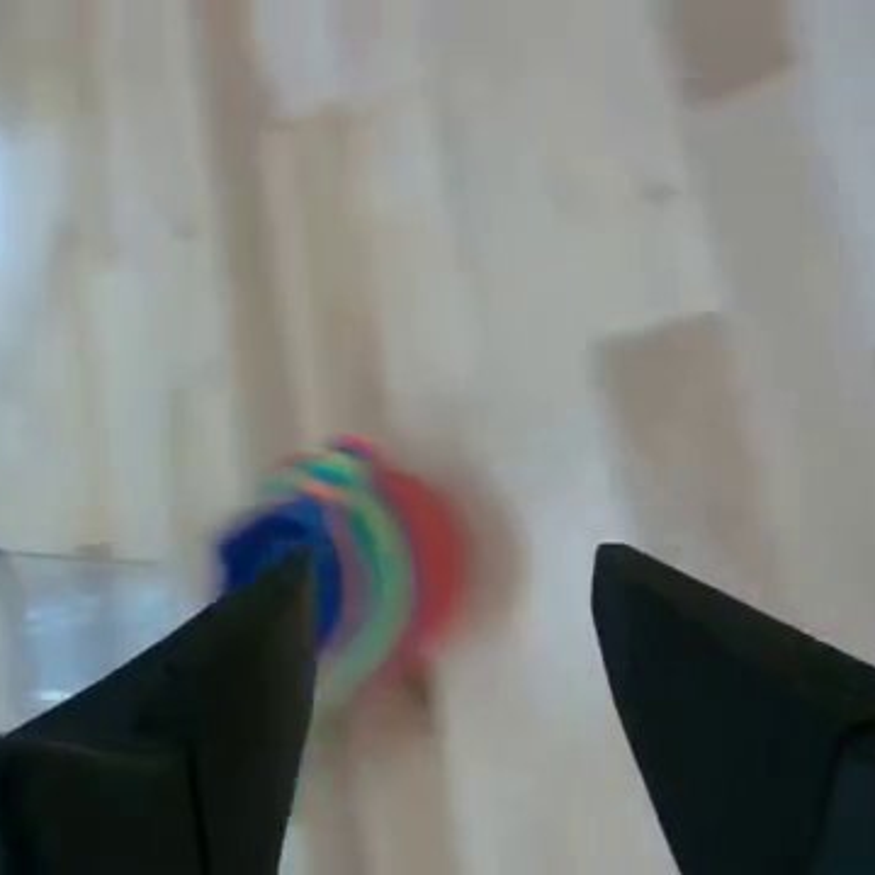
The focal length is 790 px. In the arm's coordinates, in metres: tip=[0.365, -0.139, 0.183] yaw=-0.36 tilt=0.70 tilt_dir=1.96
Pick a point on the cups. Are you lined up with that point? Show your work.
Cups: at (353, 560)
Going straight down, the gripper lands at: (684, 568)
Offset right in the image ≈ -0.095 m
Offset up in the image ≈ 0.003 m
Image right, in the arm's axes = (cos(yaw), sin(yaw)) = (cos(-0.36), sin(-0.36)) = (0.936, -0.352)
Image up, in the arm's axes = (-sin(yaw), cos(yaw)) = (0.352, 0.936)
Move = offset right × image right + offset up × image up = -0.095 × (0.936, -0.352) + 0.003 × (0.352, 0.936) = (-0.088, 0.036) m
Target = tip + move = (0.365, -0.139) + (-0.088, 0.036) = (0.277, -0.103) m
Distance to move = √((-0.088)² + 0.036²) = 0.095 m
Lined up (within 0.02 m)? 0.095 ≥ 0.02, so no
